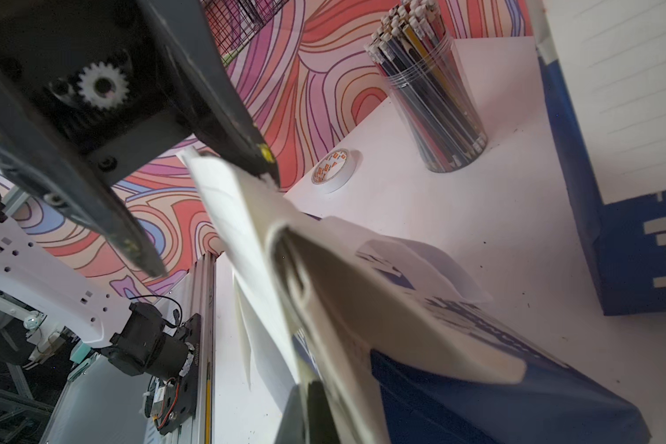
real length of the pencil cup at (427, 100)? (in centimetres) Leave out the unit.
=> 14.6
How far away does the pencil cup at (427, 100) sit from the point where this was shot? (in centimetres) Leave out the unit.
=> 34.8
